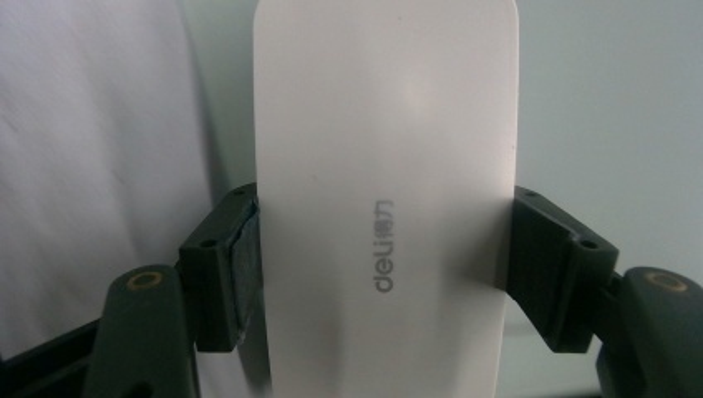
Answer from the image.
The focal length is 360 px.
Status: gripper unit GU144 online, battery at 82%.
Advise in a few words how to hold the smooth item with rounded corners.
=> Grip both long sides evenly.
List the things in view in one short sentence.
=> A white deli-branded object with rounded corners is held between two black gripper fingers, with a pale cloth on the left and a plain light surface behind.
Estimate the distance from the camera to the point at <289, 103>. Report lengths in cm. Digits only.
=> 8.4
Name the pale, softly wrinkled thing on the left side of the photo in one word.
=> Cloth
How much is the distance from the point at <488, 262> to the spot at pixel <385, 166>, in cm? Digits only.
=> 3.5
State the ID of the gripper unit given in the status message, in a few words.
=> GU144
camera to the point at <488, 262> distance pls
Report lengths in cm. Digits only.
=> 9.0
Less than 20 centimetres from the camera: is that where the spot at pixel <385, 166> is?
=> yep
